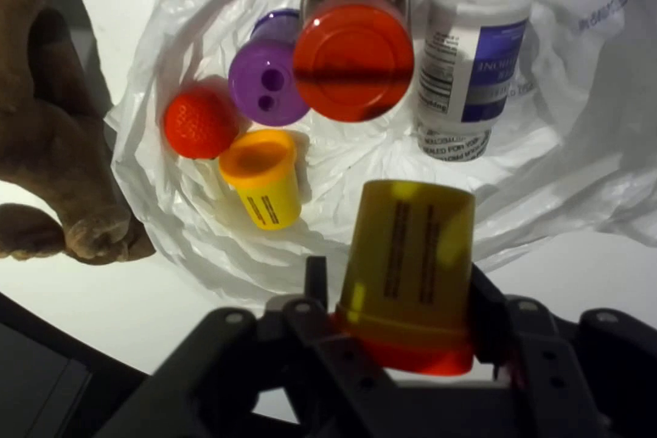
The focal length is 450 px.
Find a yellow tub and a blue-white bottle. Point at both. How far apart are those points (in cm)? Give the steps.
Yellow tub: at (409, 244), depth ≈ 13.9 cm
Blue-white bottle: at (472, 73), depth ≈ 21.6 cm
Gap in the image plane ≈ 9.2 cm
Depth gap = 21.6 − 13.9 = 7.7 cm
Straight-line distance = √(gap in the image plane² + depth gap²) = √(9.2² + 7.7²) = 12.0 cm
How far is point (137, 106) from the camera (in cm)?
24.8
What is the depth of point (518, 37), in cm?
21.1
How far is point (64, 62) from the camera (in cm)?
27.2
